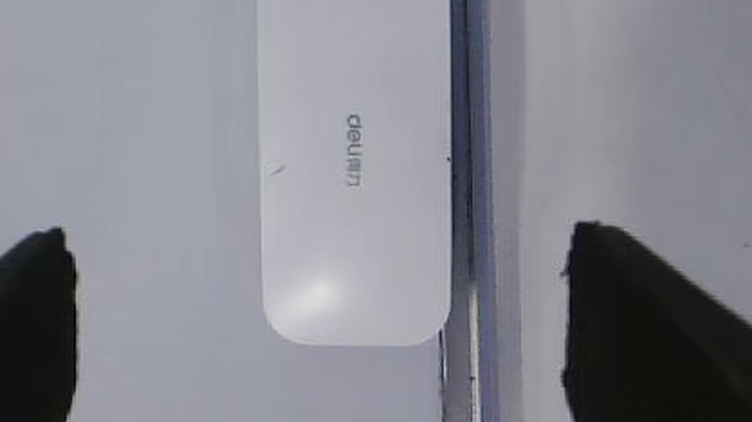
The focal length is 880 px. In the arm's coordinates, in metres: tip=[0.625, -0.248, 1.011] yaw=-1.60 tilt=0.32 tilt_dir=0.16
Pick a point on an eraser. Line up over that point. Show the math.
Eraser: pixel (354, 143)
Where the gripper would land: (338, 128)
Error right in the picture ~ 0.005 m
Error up in the picture ~ -0.004 m
Picture right, in the arm's axes = (cos(yaw), sin(yaw)) = (cos(-1.60), sin(-1.60)) = (-0.029, -1.000)
Picture up, in the arm's axes = (-sin(yaw), cos(yaw)) = (1.000, -0.029)
Move = error right * picture right + error up * picture up = 0.005 * (-0.029, -1.000) + (-0.004) * (1.000, -0.029) = (-0.004, -0.005) m
New position = tip + move = (0.625, -0.248) + (-0.004, -0.005) = (0.621, -0.253) m
Distance to move = sqrt((-0.004)**2 + (-0.005)**2) = 0.006 m
Lined up before the move (within 0.02 m)? 0.006 < 0.02, so yes
